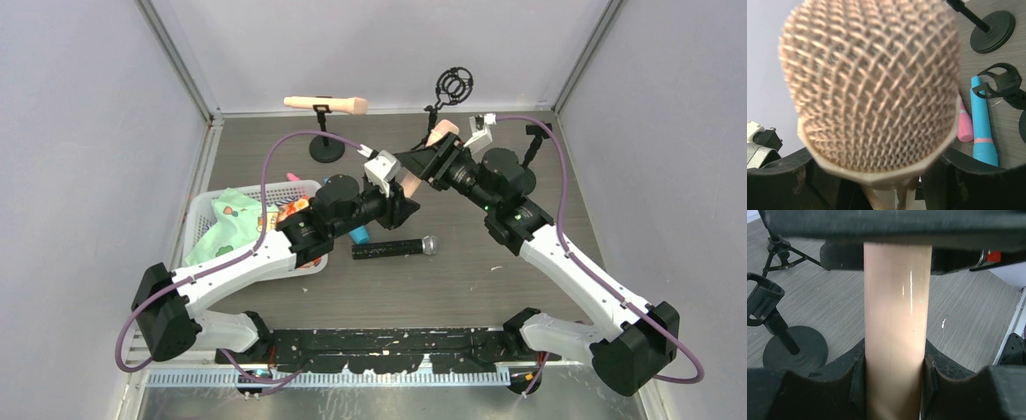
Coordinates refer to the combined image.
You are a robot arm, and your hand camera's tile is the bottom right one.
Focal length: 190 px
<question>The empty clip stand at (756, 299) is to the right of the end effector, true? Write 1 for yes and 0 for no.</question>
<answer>0</answer>
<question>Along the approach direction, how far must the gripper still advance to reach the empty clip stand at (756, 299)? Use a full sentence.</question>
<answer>For the fingertips to be even with the empty clip stand at (756, 299), the arm must advance 1.9 in.</answer>
